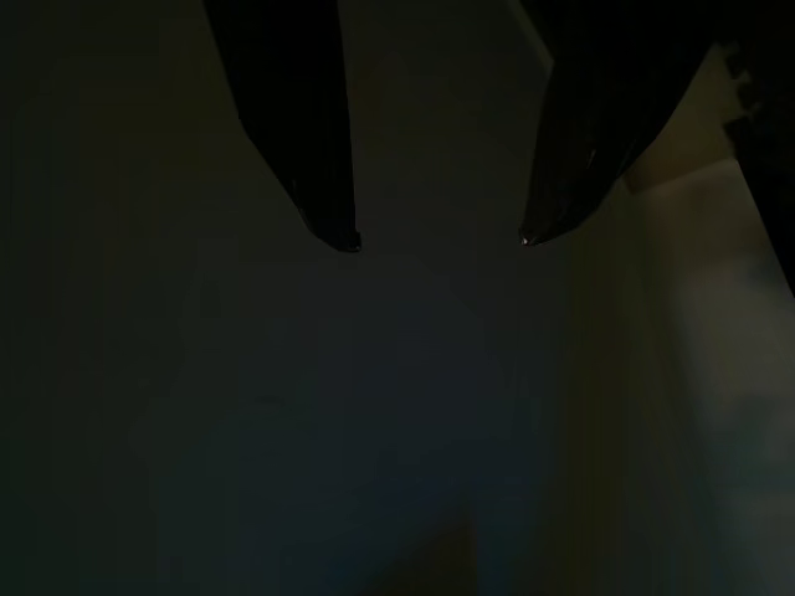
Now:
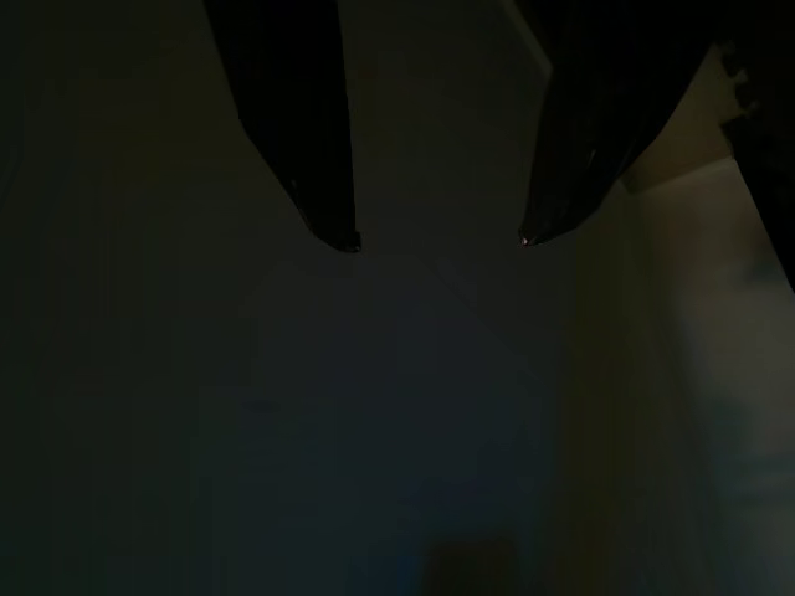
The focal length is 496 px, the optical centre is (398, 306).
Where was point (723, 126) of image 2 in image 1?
[726, 126]
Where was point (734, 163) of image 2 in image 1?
[736, 163]
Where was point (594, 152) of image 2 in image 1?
on the gripper
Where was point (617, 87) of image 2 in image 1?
on the gripper
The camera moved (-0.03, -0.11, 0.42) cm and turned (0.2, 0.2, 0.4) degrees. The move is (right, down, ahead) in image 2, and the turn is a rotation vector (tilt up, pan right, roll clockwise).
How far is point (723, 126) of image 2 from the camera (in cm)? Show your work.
In image 1: (726, 126)
Lens distortion: small
With the camera's turn undone = (726, 126) rotated by (-0.2, -0.2, -0.4) degrees = (722, 126)
Shift in x = 722 - 723 = -1 px, too small to triangulate
Depth ≈ 88.3 cm
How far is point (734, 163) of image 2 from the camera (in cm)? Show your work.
In image 1: (736, 163)
Lens distortion: small
With the camera's turn undone = (736, 163) rotated by (-0.2, -0.2, -0.4) degrees = (732, 163)
Shift in x = 732 - 734 = -2 px, too small to triangulate
Depth ≈ 89.5 cm
